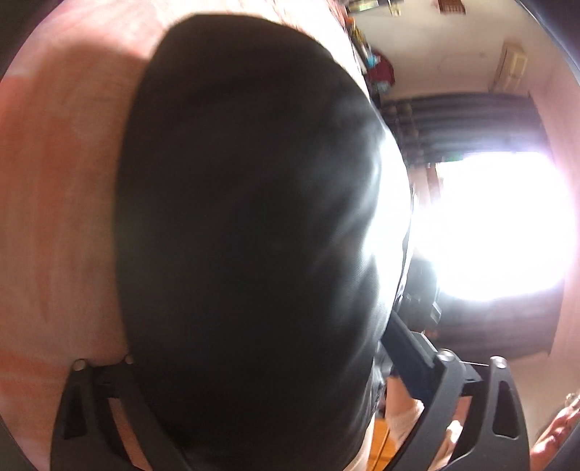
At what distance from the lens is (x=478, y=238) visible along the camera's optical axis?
1875 millimetres

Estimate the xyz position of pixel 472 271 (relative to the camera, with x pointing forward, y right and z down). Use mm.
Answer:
(1941, 2165, 314)

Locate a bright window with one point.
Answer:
(500, 225)

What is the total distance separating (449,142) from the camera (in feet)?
5.99

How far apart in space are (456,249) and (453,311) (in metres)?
0.78

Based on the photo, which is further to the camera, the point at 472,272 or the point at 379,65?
the point at 472,272

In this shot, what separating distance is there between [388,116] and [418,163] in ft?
2.36

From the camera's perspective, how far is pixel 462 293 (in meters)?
2.02

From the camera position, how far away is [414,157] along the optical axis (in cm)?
213.0

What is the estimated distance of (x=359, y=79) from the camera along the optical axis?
0.58 m

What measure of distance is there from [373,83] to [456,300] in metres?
2.60

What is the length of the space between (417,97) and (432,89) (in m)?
0.25

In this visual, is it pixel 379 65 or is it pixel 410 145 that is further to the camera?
pixel 410 145

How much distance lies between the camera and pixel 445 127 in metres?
1.81

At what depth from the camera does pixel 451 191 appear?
2.04 meters

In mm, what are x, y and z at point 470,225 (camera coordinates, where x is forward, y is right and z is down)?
(1937, 2109, -226)

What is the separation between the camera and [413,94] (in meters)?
1.97
